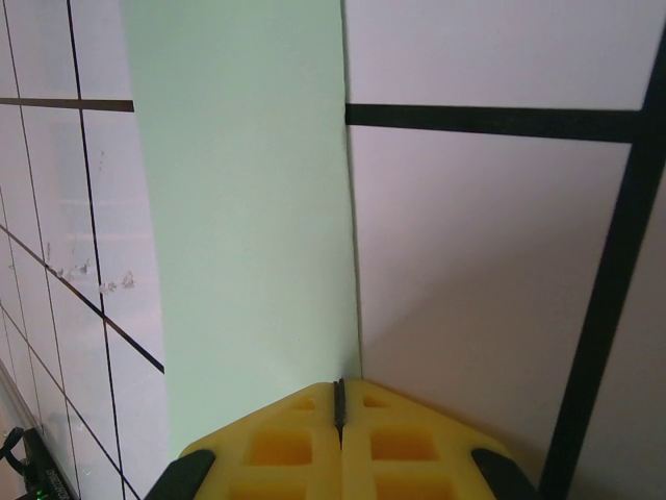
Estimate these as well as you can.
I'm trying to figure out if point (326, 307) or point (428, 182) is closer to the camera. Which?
Point (428, 182), I think.
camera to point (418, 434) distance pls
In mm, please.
About 70 millimeters from the camera.
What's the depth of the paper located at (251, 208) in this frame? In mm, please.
About 107 millimeters.
